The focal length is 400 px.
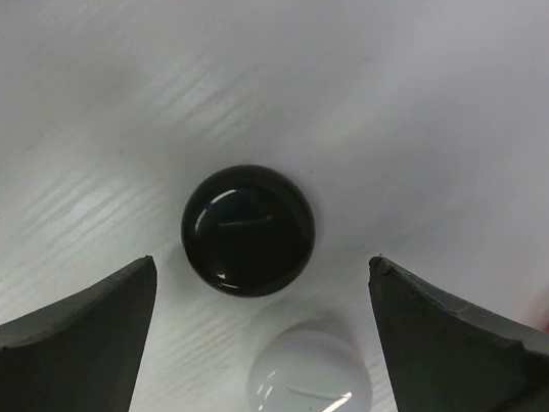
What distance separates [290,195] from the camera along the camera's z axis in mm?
142

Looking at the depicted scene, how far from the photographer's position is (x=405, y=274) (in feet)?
0.40

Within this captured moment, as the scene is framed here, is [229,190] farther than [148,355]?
No

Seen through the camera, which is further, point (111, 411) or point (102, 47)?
point (102, 47)

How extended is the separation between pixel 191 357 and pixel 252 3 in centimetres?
14.1

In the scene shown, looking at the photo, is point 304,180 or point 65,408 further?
point 304,180

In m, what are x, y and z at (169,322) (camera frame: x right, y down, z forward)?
(-0.044, 0.049, 0.163)

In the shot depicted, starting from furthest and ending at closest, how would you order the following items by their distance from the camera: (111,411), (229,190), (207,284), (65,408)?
(207,284) → (229,190) → (111,411) → (65,408)

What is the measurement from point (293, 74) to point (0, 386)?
0.420ft

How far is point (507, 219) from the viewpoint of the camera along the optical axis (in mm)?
154

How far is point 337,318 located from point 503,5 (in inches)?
5.13

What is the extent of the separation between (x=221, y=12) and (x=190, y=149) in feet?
0.17

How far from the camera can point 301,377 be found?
0.15m

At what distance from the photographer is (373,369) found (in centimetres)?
16.3

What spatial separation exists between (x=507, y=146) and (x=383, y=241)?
0.189ft

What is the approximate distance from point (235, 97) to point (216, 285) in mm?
70

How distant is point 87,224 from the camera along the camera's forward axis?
159 millimetres

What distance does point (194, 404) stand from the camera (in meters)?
0.17

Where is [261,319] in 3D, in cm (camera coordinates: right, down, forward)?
(-0.5, 4.7, 16.2)

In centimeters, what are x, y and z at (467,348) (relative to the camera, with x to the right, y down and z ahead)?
(3.9, 2.8, 7.9)

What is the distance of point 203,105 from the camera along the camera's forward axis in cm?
15.2

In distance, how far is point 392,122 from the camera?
15.0 centimetres

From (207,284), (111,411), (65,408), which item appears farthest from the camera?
(207,284)
